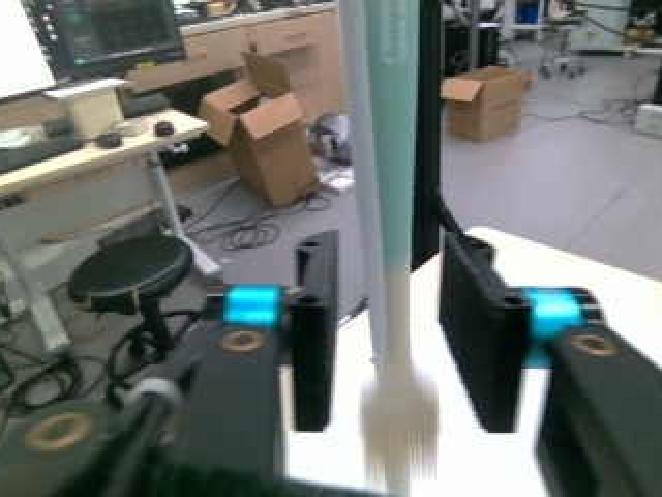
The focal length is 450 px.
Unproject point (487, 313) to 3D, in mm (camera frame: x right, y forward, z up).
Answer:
(30, 84, -12)

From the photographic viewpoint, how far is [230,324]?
0.076m

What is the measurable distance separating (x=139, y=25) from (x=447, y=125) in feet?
6.663

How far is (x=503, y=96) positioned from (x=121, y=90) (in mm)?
2255

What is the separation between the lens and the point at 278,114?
2.077 meters

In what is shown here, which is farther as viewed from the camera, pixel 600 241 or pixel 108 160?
pixel 600 241

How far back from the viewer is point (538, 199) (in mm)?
2197

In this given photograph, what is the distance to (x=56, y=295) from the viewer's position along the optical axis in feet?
6.164

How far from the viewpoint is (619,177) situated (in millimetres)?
2292

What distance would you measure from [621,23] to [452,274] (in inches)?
219.73

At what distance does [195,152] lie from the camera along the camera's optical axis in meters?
2.674

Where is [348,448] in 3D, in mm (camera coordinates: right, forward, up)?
(17, 427, -191)

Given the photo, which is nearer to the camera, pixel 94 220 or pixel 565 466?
pixel 565 466

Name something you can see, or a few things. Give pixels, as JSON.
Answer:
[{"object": "hanging brush", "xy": [392, 239]}]

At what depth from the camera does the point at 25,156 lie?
1359 mm

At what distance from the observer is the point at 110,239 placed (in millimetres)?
2137

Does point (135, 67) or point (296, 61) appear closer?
point (135, 67)

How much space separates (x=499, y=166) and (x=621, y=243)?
0.918 m
